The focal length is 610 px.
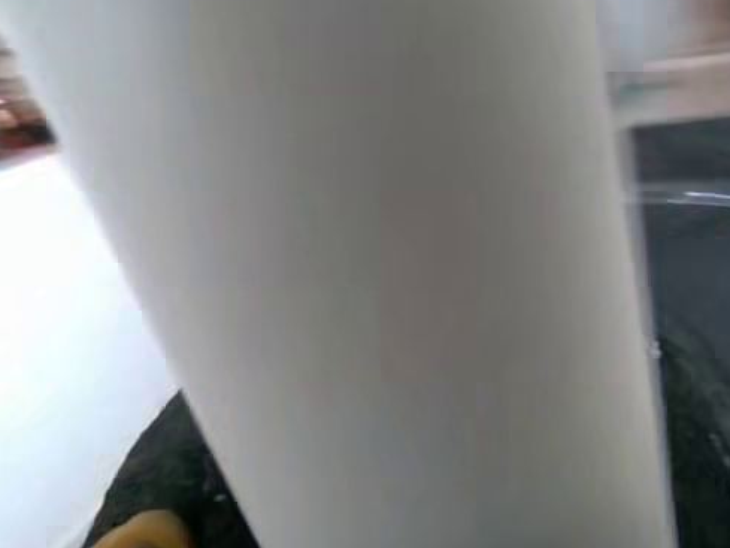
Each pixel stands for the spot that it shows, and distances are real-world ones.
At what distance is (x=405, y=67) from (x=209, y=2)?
1.7cm

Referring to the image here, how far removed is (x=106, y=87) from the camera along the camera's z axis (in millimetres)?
53

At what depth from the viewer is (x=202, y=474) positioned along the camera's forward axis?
0.220 feet

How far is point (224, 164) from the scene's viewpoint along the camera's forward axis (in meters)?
0.053

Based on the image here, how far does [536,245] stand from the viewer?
5.6 cm

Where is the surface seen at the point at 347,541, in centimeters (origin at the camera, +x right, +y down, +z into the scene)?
(-0.2, 2.7, 6.1)

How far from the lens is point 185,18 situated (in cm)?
4.9

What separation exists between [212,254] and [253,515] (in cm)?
2.9

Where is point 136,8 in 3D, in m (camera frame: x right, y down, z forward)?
(-0.019, -0.022, 0.049)

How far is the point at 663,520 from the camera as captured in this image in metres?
0.065

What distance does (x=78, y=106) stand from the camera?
5.6 centimetres

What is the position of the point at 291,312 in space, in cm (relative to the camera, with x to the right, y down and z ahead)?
(-0.7, 0.4, 5.8)

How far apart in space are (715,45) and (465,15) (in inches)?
37.76

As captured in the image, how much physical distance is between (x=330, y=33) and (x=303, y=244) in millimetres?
18

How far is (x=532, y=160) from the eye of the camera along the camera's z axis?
0.054m

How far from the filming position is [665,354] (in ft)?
0.238

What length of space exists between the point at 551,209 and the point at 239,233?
0.096ft
